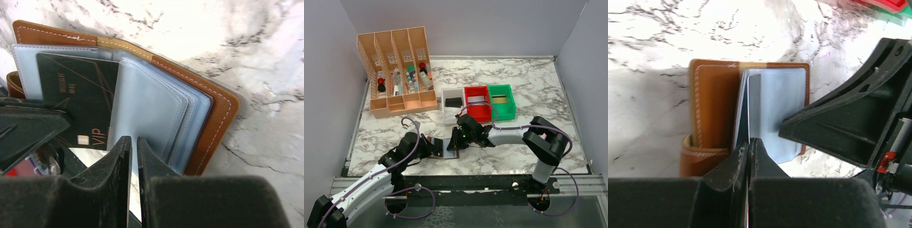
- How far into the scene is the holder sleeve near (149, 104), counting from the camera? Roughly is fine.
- It's about 0.13 metres away.
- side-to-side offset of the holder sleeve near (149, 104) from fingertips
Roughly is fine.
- It's 0.01 metres right.
